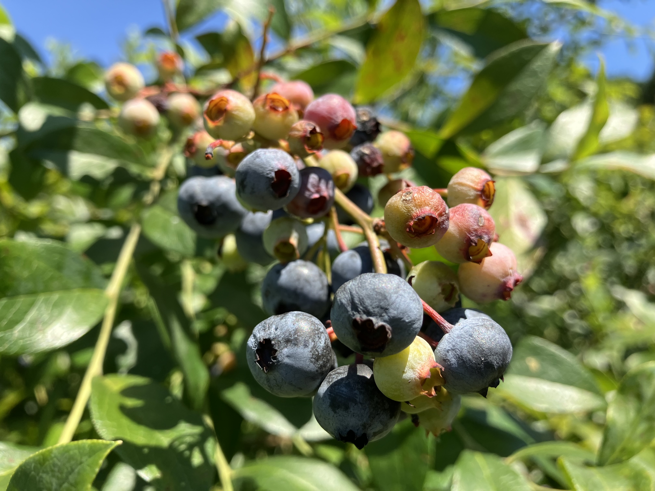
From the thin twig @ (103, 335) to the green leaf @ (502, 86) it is 13.1 centimetres.
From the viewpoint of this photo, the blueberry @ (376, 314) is 9.7 centimetres away.
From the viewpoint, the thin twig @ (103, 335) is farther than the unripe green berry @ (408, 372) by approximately 6.0 centimetres.
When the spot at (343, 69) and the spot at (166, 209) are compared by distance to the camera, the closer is the spot at (166, 209).
